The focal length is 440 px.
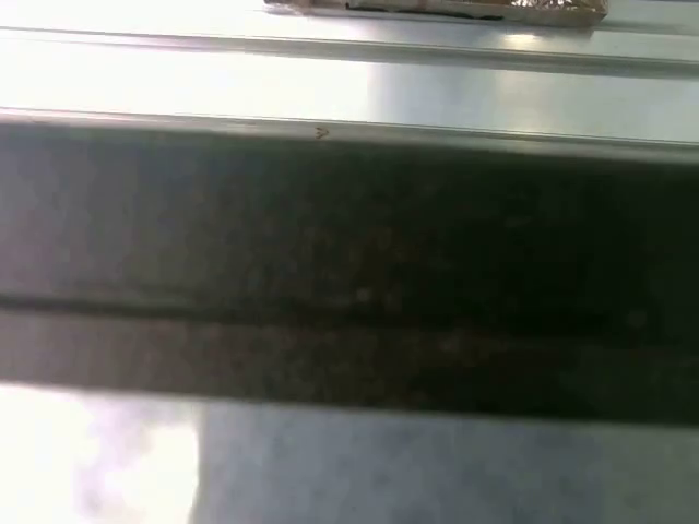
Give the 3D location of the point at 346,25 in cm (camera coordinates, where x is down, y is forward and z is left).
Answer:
(-11.5, 20.5, 0.0)

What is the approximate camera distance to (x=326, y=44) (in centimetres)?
20.4

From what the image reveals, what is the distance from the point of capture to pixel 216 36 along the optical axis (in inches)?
8.01

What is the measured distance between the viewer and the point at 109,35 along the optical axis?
20.3 cm

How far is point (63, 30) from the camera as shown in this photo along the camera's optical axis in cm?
20.4

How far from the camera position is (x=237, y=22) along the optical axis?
0.205 m

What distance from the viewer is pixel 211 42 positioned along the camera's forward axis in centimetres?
20.3

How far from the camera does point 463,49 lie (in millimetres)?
203

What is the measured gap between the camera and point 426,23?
206 mm

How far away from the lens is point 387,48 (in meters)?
0.204
